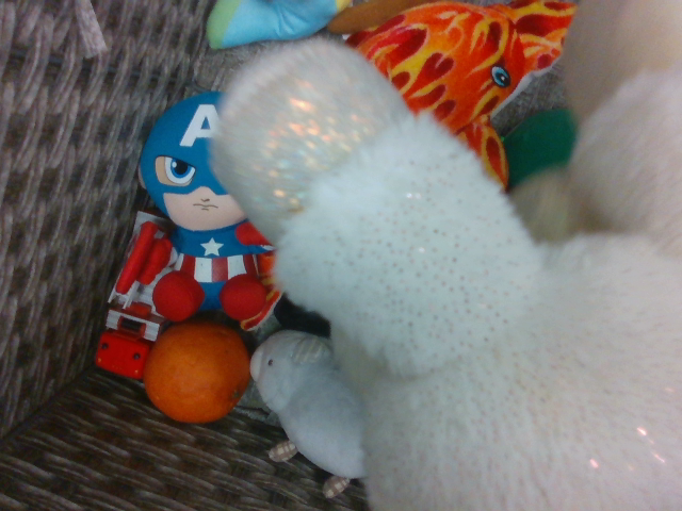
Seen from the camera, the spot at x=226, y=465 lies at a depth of 0.389 m.
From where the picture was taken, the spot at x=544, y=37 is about 0.379 m away.
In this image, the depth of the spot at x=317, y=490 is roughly 0.397 m.
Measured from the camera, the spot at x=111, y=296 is 0.414 m away.
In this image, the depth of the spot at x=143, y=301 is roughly 0.421 m.
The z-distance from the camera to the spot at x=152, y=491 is 0.355 m.
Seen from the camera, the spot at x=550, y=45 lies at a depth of 0.381 m.
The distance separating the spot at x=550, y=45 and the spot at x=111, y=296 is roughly 0.309 m.
